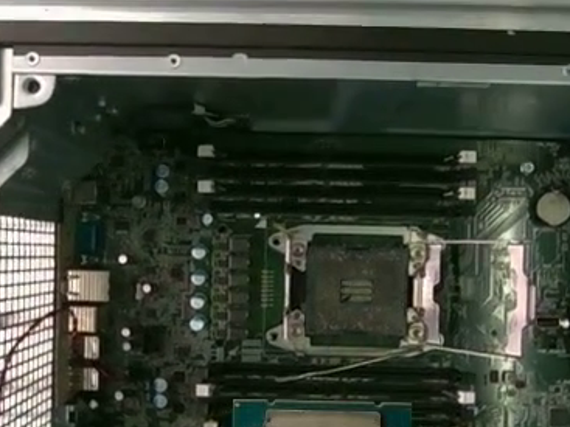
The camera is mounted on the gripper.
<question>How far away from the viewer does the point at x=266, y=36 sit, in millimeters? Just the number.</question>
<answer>216</answer>
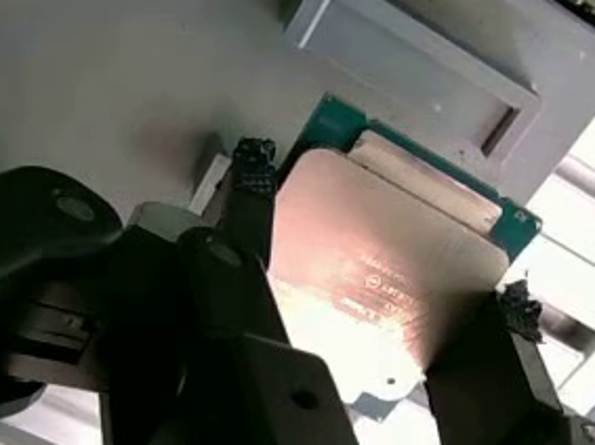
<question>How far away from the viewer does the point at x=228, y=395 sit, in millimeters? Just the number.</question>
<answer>84</answer>
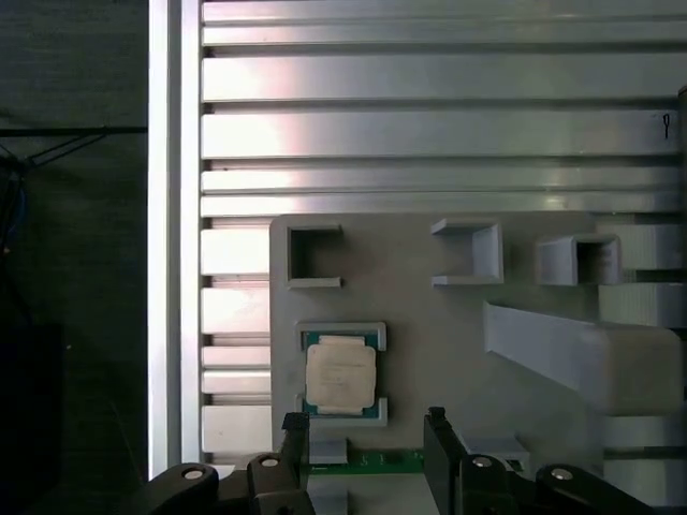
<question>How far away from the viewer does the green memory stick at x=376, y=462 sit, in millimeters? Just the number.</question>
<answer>263</answer>
